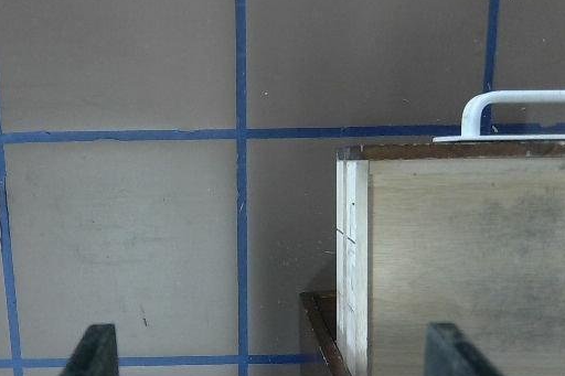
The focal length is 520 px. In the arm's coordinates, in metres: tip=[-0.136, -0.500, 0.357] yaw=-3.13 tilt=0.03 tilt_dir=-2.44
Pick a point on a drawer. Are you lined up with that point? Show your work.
Drawer: at (468, 259)
Where the gripper would land: (244, 176)
Gap right in the picture ≈ 0.167 m
Gap up in the picture ≈ -0.051 m
Picture right, in the arm's axes = (cos(yaw), sin(yaw)) = (cos(-3.13), sin(-3.13)) = (-1.000, -0.012)
Picture up, in the arm's axes = (-sin(yaw), cos(yaw)) = (0.012, -1.000)
Move = gap right * picture right + gap up * picture up = 0.167 * (-1.000, -0.012) + (-0.051) * (0.012, -1.000) = (-0.168, 0.049) m
New position = tip + move = (-0.136, -0.500) + (-0.168, 0.049) = (-0.304, -0.451) m
Length of the move = sqrt((-0.168)^2 + 0.049^2) = 0.175 m
Lined up (within 0.02 m)? 0.175 >= 0.02, so no
